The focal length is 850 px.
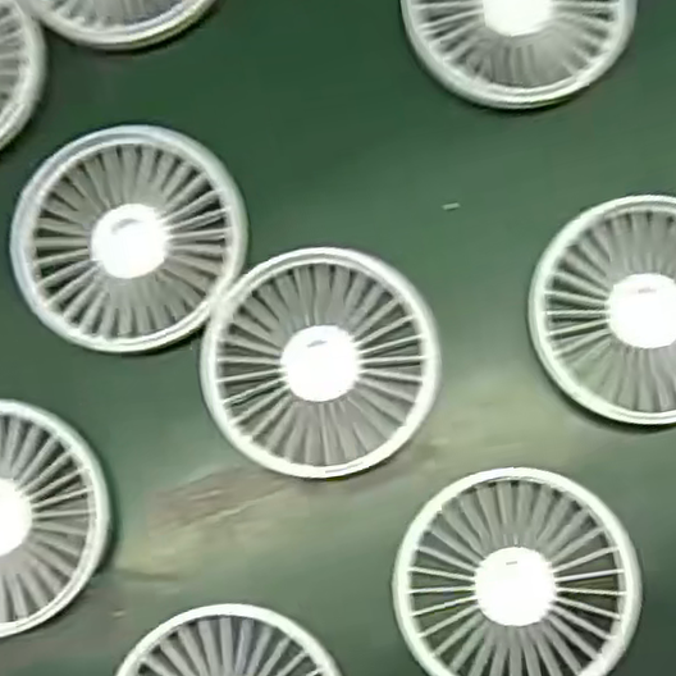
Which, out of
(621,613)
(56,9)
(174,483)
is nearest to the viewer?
(621,613)

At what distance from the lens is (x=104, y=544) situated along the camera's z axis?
0.33 meters

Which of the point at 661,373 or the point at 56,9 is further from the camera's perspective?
the point at 56,9

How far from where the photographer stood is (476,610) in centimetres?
31.3

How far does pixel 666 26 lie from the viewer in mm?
364

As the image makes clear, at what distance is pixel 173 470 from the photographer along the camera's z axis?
34.4cm

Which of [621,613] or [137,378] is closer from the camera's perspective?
[621,613]

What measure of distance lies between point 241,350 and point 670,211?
0.18 meters

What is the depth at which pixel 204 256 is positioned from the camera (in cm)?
35.6

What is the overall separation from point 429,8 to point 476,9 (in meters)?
0.02

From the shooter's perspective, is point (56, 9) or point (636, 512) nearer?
point (636, 512)

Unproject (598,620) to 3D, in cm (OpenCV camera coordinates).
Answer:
(10.0, 10.8, 30.7)

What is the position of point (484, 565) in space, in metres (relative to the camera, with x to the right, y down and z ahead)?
(0.057, 0.088, 0.315)

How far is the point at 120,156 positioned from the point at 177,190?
2.7 cm

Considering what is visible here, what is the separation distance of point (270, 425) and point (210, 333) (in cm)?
4.3

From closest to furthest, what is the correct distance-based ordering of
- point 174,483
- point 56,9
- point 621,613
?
1. point 621,613
2. point 174,483
3. point 56,9

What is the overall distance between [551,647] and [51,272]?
24.8cm

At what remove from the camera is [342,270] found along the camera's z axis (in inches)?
13.81

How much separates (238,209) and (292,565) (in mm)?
144

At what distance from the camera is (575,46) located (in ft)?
1.19

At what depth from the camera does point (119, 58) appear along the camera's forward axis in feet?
1.25

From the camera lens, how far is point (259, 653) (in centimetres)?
31.7

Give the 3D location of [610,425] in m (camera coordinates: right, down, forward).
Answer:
(0.107, 0.035, 0.327)
